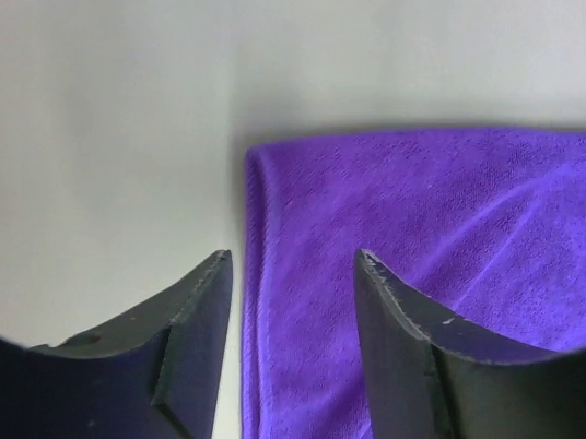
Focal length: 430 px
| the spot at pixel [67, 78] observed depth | 16.6 cm |
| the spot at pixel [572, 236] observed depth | 26.3 cm |
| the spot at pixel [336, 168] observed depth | 20.6 cm |
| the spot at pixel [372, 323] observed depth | 11.8 cm |
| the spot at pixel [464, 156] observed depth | 22.4 cm |
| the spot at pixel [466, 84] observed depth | 22.0 cm |
